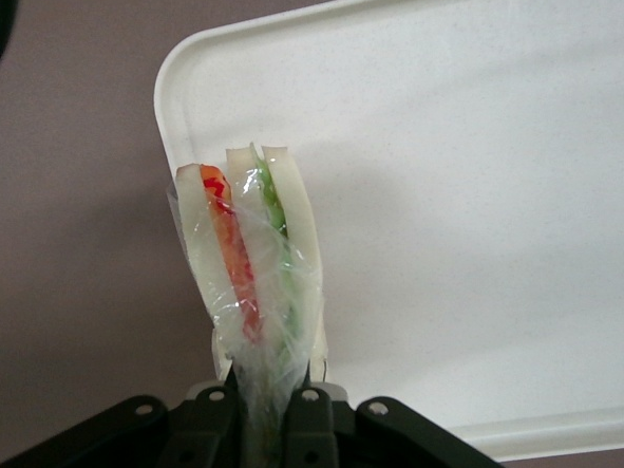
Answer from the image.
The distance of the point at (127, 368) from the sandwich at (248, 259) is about 16.3 centimeters.
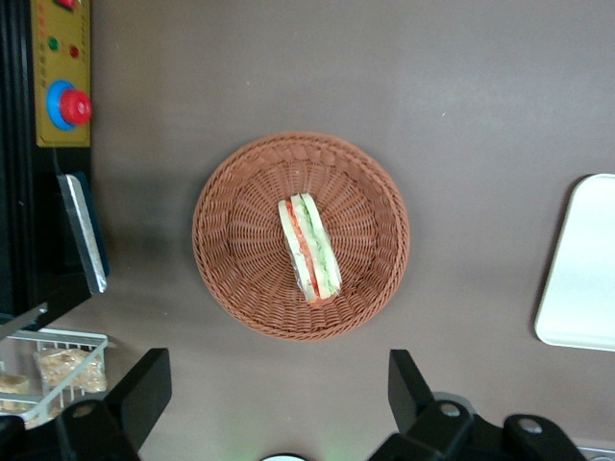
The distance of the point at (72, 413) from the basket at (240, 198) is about 44.6 centimeters.
